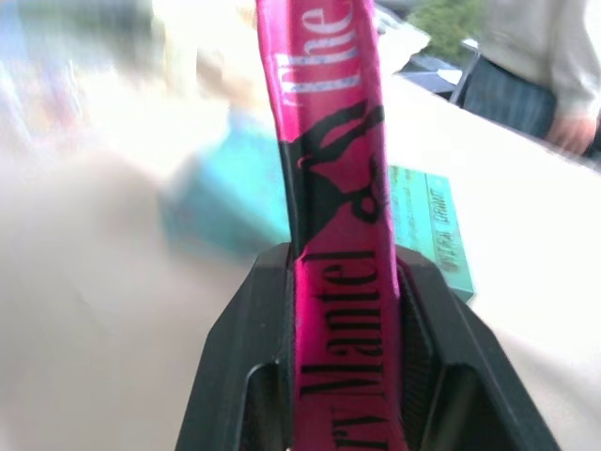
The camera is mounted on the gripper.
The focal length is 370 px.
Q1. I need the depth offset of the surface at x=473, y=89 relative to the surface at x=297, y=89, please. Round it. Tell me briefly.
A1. 86 centimetres farther.

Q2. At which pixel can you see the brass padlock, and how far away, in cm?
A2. This photo doesn't show any brass padlock.

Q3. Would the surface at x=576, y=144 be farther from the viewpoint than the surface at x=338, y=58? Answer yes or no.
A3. yes

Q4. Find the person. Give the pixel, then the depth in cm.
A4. x=540, y=70, 84 centimetres

